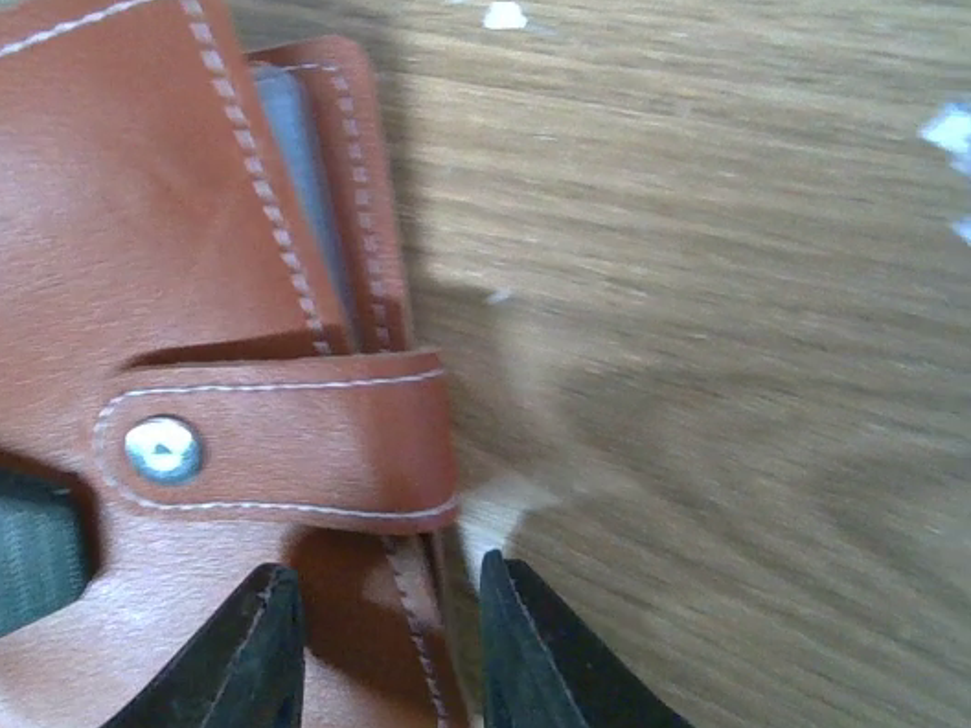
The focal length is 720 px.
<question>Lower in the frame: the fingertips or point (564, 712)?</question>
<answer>point (564, 712)</answer>
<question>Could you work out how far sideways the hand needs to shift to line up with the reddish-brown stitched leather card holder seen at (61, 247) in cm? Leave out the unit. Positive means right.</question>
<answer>-3.9</answer>
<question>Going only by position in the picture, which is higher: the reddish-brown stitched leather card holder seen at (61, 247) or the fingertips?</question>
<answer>the reddish-brown stitched leather card holder seen at (61, 247)</answer>
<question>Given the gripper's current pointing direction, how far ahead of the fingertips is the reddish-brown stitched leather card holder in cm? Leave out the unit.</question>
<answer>1.1</answer>
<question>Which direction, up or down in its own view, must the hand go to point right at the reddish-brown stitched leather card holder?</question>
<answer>up</answer>
